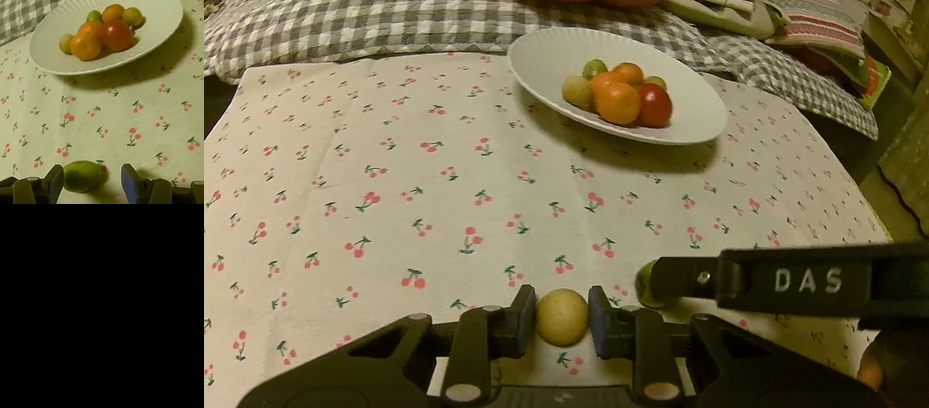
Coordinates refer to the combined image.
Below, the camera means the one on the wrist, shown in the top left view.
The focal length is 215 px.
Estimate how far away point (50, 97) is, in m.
0.263
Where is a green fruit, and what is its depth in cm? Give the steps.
Pixel: (82, 176)
Edge pixels: (83, 160), (84, 192)
Apparent size = sqrt((84 - 83)^2 + (192 - 160)^2) = 32 px
Physical size ≈ 2.7 cm
Distance = focal length * physical size / apparent size = 215 * 2.7 / 32 = 18.1 cm
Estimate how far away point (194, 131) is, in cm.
17.5
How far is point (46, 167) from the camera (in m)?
0.211
